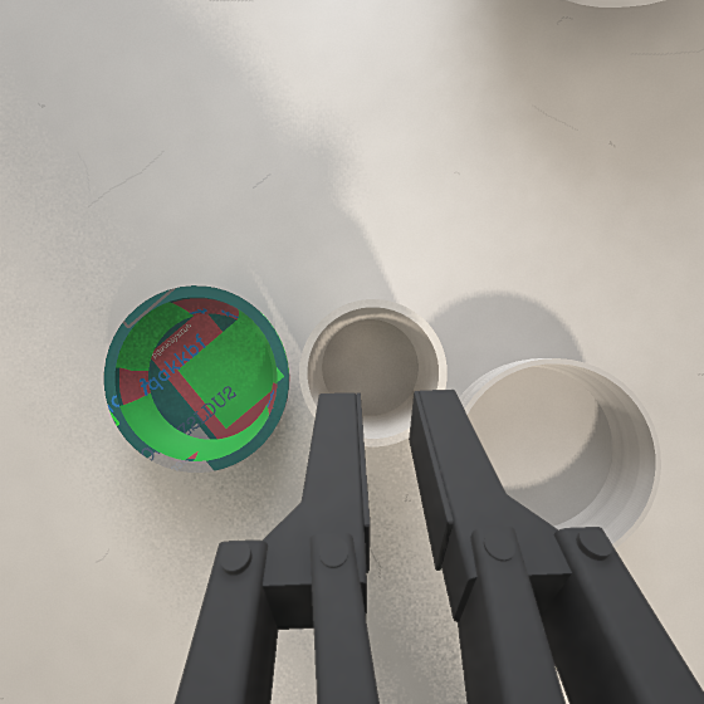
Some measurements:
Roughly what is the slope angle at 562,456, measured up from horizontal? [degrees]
0 deg
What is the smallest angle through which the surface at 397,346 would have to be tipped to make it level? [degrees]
0 deg
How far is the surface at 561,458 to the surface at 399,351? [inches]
3.1 inches
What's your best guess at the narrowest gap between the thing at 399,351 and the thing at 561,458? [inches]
0.5 inches
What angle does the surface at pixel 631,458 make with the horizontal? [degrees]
85 deg
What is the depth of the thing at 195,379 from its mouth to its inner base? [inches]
0.5 inches
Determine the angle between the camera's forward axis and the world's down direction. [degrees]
2 deg
